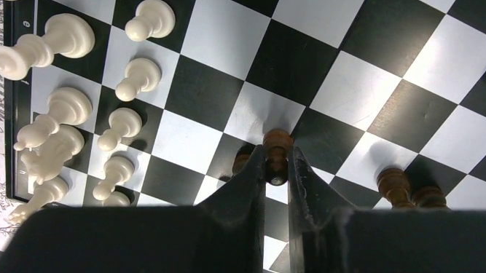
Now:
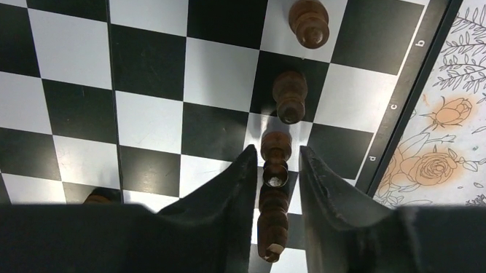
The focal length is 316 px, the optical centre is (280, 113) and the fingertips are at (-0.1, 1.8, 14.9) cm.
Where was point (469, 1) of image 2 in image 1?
out of view
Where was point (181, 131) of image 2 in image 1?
[380, 107]
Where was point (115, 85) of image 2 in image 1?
[344, 45]
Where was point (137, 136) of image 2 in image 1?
[333, 103]
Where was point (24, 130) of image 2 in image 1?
[217, 69]
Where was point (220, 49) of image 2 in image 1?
[470, 34]
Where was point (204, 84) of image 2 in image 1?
[433, 66]
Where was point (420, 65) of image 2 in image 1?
out of view
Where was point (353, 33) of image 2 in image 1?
out of view
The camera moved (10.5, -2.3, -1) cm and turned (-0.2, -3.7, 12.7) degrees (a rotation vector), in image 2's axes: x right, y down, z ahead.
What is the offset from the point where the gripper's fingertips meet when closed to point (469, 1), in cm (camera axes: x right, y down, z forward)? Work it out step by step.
In image 1: out of view, so can't triangulate
Estimated depth ≈ 14.2 cm
Right of the camera = (x - centre x) × depth / focal length = (469 - 280) × 14.2 / 316 = 8.5 cm
Down from the camera = (y - centre y) × depth / focal length = (1 - 113) × 14.2 / 316 = -5.0 cm
From the fingertips = (right, down, depth) - fingertips = (8.5, -5.0, 14.2) - (-0.1, 1.8, 14.9) = (8.6, -6.8, -0.7) cm
Between the fingers? no
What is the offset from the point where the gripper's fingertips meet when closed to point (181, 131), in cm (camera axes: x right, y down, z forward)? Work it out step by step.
In image 1: (380, 107)
Lens distortion: small
With the camera's turn undone = (380, 107) rotated by (0.2, 3.7, -12.7) degrees = (399, 81)
Shift in x = 399 - 181 = 218 px
Pixels from centre = 399 - 280 = 119 px
Depth = (focal length × move right - pixels from centre × move ahead) / shift = (316 × 10.5 - 119 × (-1)) / 218 = (3318 - (-119)) / 218 = 3437 / 218 = 15.8 cm
Right of the camera = (x - centre x) × depth / focal length = (181 - 280) × 15.8 / 316 = -5.0 cm
Down from the camera = (y - centre y) × depth / focal length = (131 - 113) × 15.8 / 316 = 0.9 cm
From the fingertips = (right, down, depth) - fingertips = (-5.0, 0.9, 15.8) - (-0.1, 1.8, 14.9) = (-4.9, -0.9, 0.9) cm
Between the fingers? maybe
